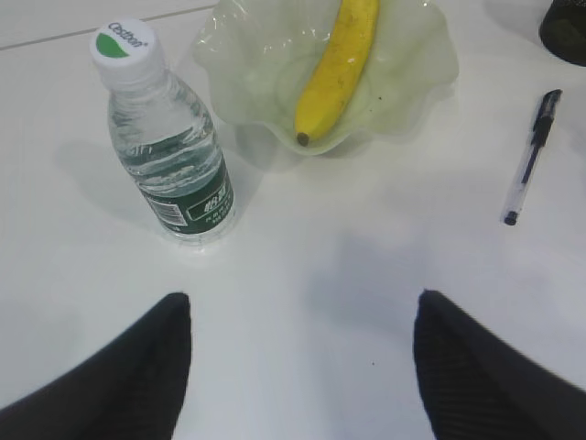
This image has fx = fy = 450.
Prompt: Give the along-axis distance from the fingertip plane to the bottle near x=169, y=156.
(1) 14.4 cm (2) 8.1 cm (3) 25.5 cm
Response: 1

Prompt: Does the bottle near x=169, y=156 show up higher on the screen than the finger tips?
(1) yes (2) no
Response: 1

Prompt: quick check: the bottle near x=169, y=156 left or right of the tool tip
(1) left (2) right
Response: 1

